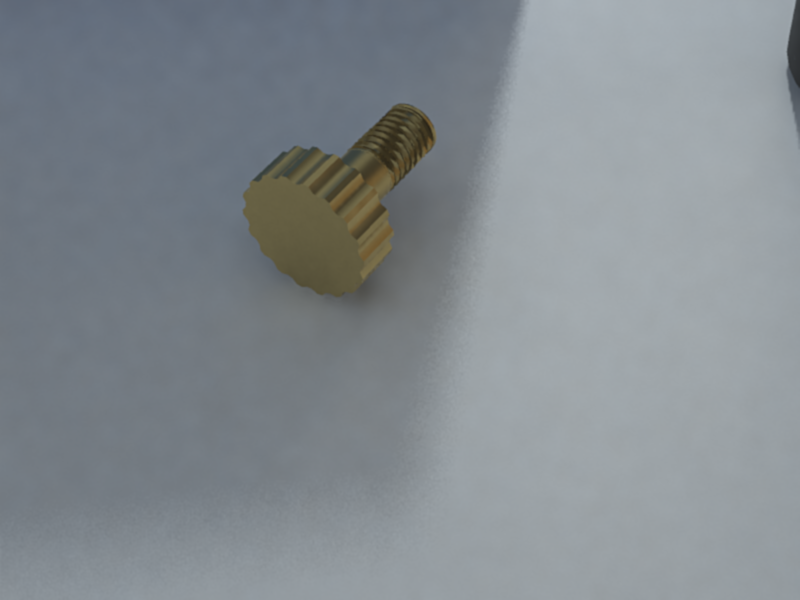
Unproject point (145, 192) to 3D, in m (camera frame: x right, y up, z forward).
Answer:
(-0.071, 0.030, 0.445)

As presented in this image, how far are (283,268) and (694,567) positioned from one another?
13.4 centimetres

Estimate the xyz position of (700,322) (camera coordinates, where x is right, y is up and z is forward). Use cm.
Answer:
(7.7, -0.6, 40.7)

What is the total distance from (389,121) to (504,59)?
0.073m

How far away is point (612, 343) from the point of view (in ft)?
1.320

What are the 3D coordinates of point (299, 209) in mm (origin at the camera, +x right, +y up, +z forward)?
(-25, 23, 397)

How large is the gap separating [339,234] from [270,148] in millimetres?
72

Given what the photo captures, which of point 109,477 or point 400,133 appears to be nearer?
point 109,477

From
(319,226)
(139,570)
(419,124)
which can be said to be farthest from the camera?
(419,124)

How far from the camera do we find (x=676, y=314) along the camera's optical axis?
1.341 ft

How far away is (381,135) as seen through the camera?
420mm

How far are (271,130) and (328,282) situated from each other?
7.2cm

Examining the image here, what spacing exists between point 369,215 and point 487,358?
0.047 metres

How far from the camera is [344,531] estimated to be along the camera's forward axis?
0.364 meters

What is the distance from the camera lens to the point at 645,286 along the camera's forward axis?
41.6cm

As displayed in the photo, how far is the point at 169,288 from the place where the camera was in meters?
0.419

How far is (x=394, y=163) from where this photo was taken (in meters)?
0.418

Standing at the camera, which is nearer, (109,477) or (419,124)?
(109,477)

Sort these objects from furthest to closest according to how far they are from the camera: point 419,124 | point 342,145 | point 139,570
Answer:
point 342,145 → point 419,124 → point 139,570

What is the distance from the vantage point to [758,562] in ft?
1.168

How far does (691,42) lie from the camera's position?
19.16 inches

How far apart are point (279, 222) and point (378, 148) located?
0.111ft
